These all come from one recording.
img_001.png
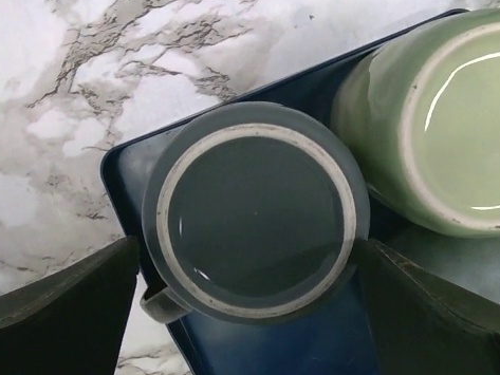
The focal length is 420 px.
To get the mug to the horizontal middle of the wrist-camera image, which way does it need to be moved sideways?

left

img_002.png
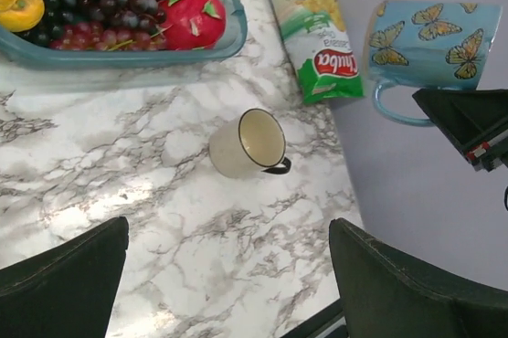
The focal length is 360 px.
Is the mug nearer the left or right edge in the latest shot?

right

